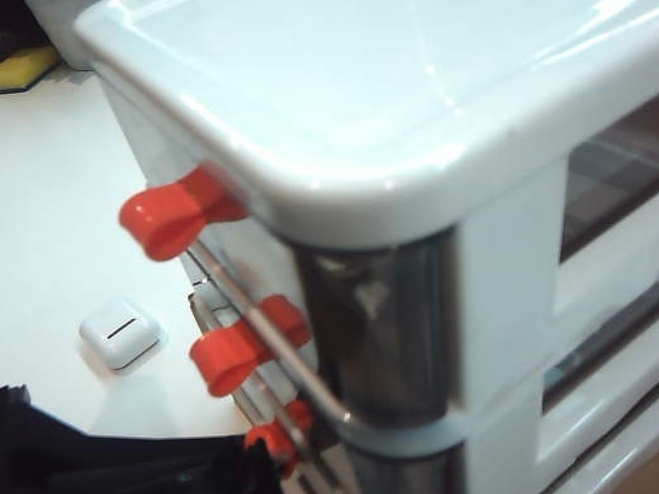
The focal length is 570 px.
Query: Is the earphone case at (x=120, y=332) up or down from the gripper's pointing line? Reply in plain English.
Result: It's down.
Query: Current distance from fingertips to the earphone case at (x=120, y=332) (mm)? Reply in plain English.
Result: The gap is 316 millimetres.
